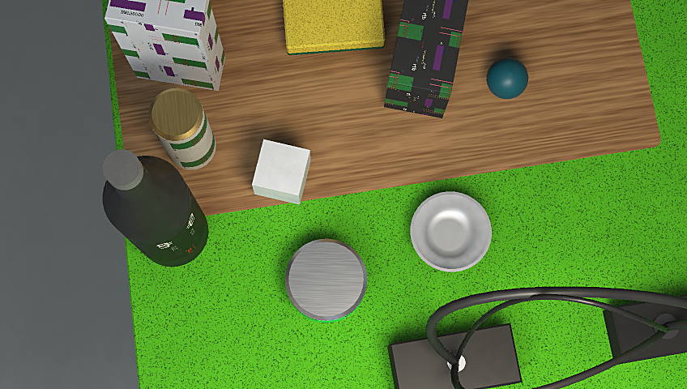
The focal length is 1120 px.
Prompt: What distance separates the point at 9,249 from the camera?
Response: around 214.2 cm

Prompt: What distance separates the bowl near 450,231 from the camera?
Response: around 119.4 cm

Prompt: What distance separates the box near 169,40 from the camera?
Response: around 108.3 cm

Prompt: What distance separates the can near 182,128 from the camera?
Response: around 107.9 cm

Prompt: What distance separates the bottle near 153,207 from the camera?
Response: around 97.3 cm

